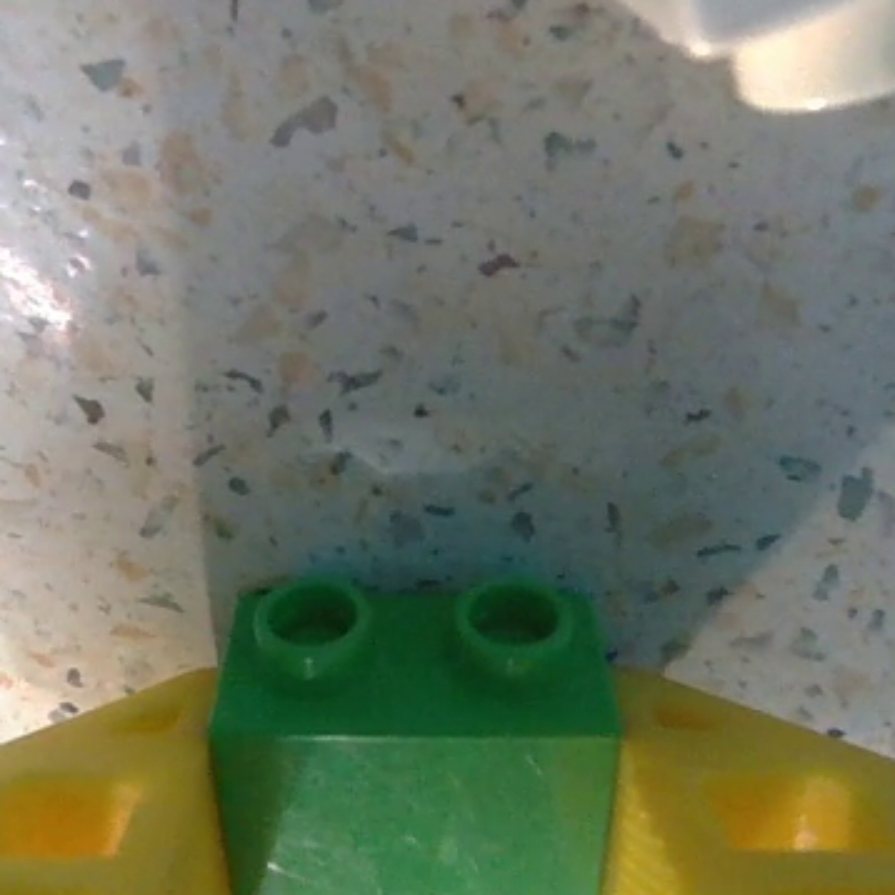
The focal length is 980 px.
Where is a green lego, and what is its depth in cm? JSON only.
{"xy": [416, 746], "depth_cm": 7.3}
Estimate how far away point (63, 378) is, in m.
0.077
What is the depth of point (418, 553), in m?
0.085
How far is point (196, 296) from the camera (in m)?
0.074
